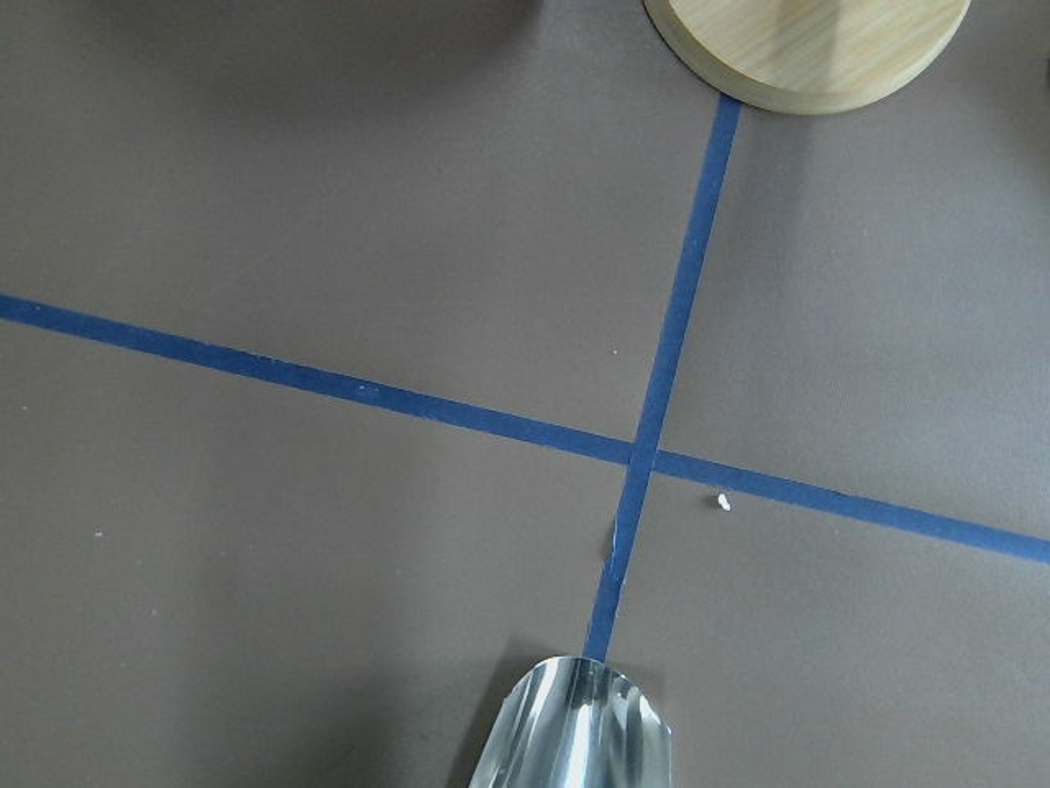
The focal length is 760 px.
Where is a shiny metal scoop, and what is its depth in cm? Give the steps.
Position in the image: (578, 726)
Endpoints: (496, 722), (661, 722)
Size in pixels = 661 - 496 = 165 px
True size ~ 7.1 cm
Distance = focal length * true size / size in pixels = 760 * 7.1 / 165 = 32.7 cm
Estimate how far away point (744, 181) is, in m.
0.324
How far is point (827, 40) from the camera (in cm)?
31.3
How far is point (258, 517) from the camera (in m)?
0.318
